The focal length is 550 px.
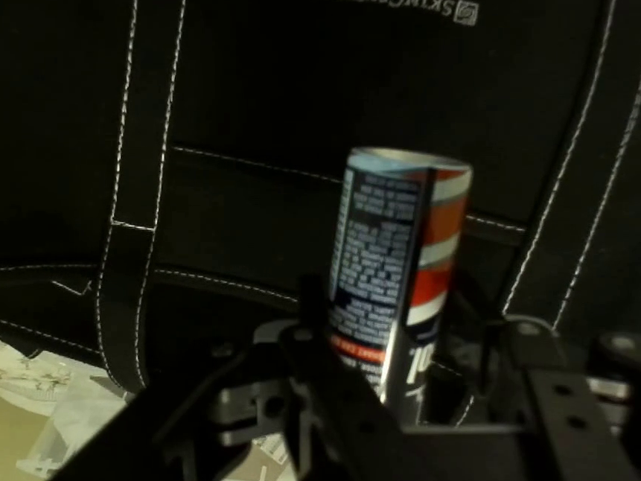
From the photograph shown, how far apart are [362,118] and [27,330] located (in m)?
0.241

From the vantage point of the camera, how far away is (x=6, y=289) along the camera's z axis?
315 mm

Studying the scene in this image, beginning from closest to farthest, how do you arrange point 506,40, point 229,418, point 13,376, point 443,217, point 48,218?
point 229,418
point 443,217
point 506,40
point 48,218
point 13,376

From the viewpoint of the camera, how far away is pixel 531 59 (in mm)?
258

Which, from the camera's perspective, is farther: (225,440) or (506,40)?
(506,40)

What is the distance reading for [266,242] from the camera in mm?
305

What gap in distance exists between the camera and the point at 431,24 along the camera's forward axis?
0.257 meters

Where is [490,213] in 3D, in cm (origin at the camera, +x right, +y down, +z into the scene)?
(8.3, -1.3, 27.3)

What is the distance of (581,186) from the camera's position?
268mm

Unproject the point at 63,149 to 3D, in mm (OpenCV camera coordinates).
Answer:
(-143, -51, 295)

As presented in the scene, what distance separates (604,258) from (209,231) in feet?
0.670

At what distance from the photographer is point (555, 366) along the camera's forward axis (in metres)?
0.110

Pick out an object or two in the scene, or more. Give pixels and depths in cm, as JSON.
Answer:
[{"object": "small bottle", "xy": [388, 244], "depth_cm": 15.3}]

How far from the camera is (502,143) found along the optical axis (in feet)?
0.872

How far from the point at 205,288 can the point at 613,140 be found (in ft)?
0.738

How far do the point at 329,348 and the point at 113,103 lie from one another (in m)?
0.234

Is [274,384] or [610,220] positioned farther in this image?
[610,220]

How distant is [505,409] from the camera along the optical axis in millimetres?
123
